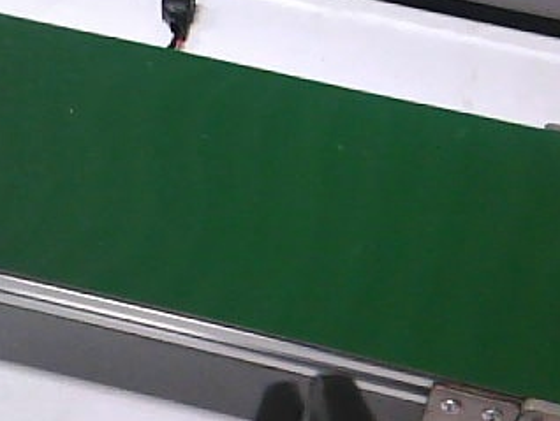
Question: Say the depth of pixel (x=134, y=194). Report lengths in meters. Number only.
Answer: 0.373

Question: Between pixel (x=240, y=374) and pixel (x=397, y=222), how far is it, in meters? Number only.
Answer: 0.092

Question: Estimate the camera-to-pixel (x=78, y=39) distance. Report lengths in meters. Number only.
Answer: 0.436

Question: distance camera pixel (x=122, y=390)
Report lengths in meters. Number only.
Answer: 0.391

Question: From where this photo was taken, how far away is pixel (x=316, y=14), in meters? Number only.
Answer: 0.571

